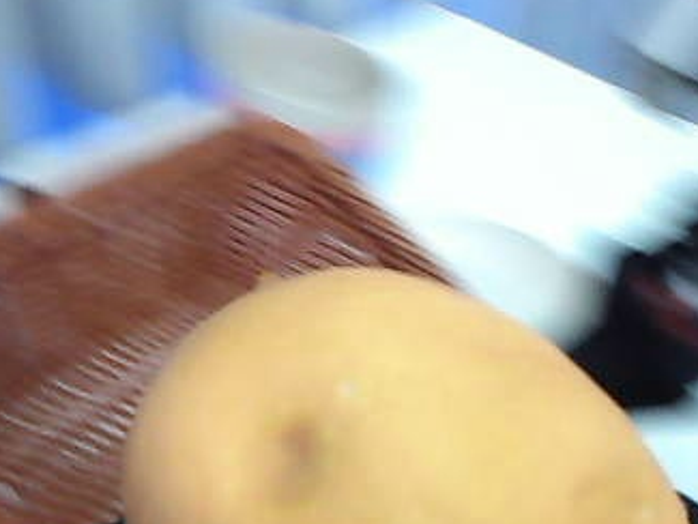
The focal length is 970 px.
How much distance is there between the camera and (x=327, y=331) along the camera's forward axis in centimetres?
9.7

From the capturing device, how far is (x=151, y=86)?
0.925 meters

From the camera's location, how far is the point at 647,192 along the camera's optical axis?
896 millimetres

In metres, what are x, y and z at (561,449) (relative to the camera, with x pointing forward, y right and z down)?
(0.090, 0.020, 0.018)

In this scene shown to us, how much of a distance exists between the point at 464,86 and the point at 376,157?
0.926 ft

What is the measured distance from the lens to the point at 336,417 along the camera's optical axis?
0.089 meters

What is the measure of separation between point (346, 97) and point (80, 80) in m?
0.246

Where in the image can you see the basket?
[80, 348]

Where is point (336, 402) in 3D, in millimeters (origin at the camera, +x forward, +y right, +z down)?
(90, -1, 13)

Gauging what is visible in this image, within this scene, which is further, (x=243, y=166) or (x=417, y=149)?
(x=417, y=149)

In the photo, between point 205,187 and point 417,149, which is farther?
point 417,149

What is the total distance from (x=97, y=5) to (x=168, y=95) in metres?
0.115

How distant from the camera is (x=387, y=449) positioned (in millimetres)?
86

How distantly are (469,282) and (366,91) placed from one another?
0.177 metres

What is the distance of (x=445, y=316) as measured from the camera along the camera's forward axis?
10.1cm

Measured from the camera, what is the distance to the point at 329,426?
8.9cm

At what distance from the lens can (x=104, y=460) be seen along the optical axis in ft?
1.179

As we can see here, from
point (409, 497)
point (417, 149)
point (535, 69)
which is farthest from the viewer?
point (535, 69)
